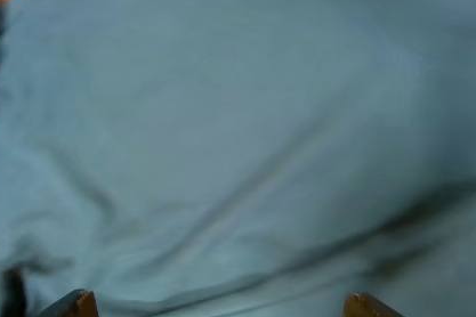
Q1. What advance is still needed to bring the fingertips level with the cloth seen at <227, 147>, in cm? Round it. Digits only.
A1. 17

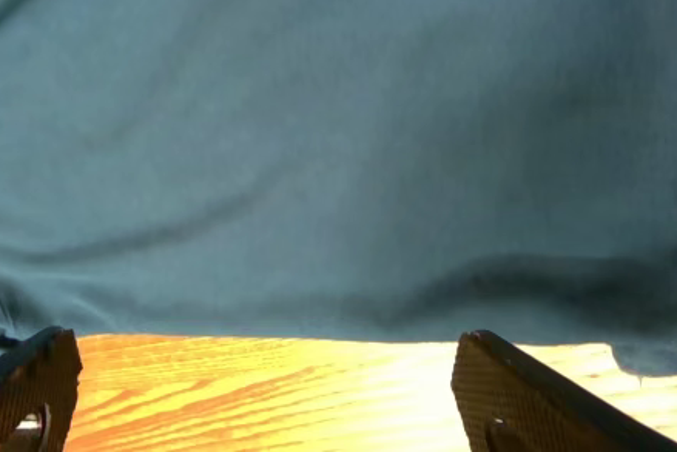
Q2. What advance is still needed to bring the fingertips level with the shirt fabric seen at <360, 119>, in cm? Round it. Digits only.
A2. 15

